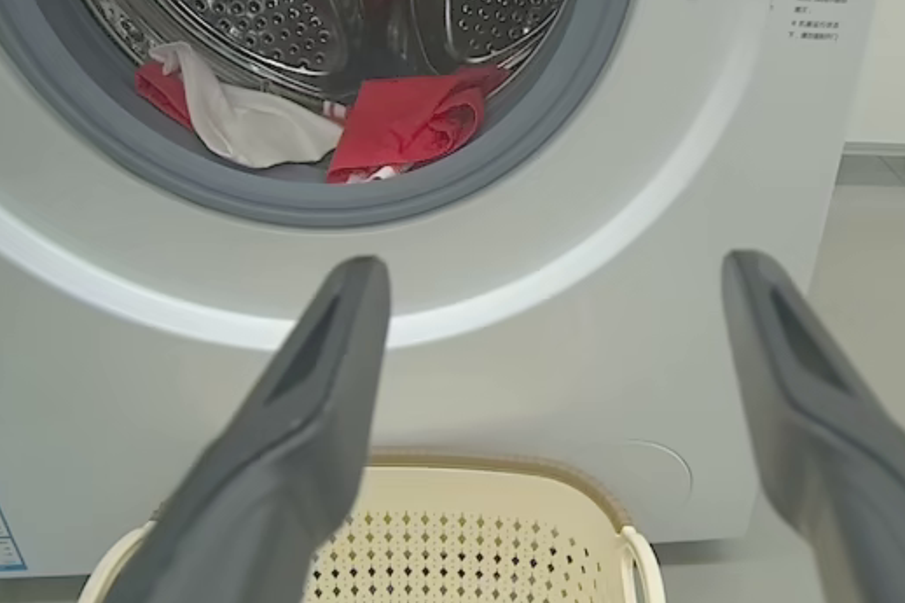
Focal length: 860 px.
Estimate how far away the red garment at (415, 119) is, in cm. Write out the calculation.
True size: about 5.4 cm
Edge pixels: (407, 80), (425, 163)
Apparent size = sqrt((425 - 407)^2 + (163 - 80)^2) = 85 px
Distance from the camera = focal length * true size / apparent size = 860 * 5.4 / 85 = 54.6 cm
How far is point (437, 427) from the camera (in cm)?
60.4
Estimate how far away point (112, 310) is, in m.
0.498
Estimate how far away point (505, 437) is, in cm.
61.9
